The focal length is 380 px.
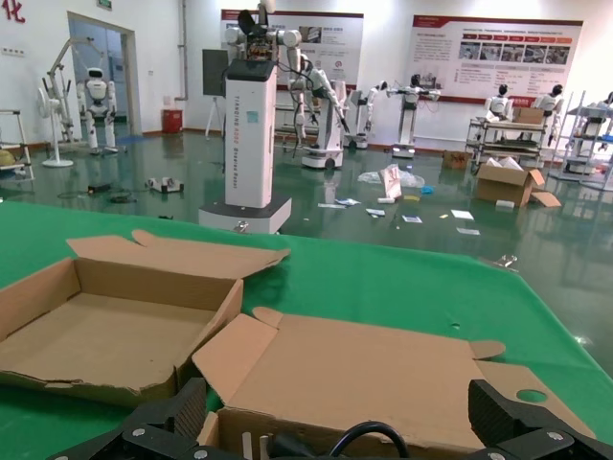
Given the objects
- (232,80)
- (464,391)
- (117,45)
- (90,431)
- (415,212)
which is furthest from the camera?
(117,45)

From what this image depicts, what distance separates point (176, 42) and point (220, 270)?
7.71 metres

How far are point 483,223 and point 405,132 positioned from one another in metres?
3.66

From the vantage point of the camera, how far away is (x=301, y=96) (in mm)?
2984

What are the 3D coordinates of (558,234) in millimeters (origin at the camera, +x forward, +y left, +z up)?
(3618, -2437, -20)

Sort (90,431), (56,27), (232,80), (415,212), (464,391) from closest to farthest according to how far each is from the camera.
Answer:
(90,431)
(464,391)
(232,80)
(415,212)
(56,27)

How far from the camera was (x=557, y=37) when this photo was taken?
6.20 meters

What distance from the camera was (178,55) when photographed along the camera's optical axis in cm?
704.5

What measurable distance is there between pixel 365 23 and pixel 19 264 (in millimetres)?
7298

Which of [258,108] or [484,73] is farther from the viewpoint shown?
[484,73]

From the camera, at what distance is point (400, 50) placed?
6.68m

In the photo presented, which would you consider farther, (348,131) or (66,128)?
(348,131)

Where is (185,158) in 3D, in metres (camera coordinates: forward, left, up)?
(5.796, 1.906, 1.140)

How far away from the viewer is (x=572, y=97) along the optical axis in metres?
6.21

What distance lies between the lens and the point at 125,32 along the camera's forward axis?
6063 mm

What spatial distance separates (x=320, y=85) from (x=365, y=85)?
6.490ft

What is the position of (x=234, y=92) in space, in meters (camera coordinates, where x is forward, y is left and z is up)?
(2.453, 0.487, 0.916)

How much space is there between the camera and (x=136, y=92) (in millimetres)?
6333

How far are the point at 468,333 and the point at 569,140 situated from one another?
6.96 m

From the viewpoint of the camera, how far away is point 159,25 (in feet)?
21.41

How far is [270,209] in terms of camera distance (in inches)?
105.91

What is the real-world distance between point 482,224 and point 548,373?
358.7cm

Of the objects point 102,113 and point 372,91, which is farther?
point 372,91
